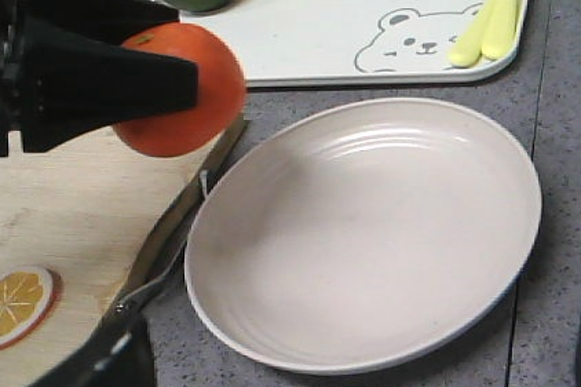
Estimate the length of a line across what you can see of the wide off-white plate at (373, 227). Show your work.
Physical span ≈ 18.7 cm
Edge pixels: (201, 317), (526, 155)
Span in pixels = sqrt((526 - 201)^2 + (317 - 155)^2) = 363 px
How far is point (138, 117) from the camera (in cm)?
30.0
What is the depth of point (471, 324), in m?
0.298
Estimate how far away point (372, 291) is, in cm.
35.4
